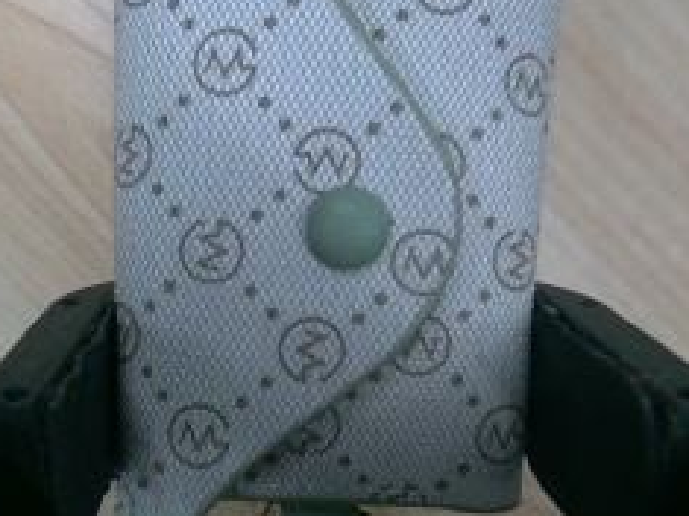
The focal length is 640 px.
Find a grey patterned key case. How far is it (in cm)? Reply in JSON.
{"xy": [326, 209], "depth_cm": 7.9}
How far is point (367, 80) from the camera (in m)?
0.08
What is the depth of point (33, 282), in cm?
13.0
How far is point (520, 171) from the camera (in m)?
0.08
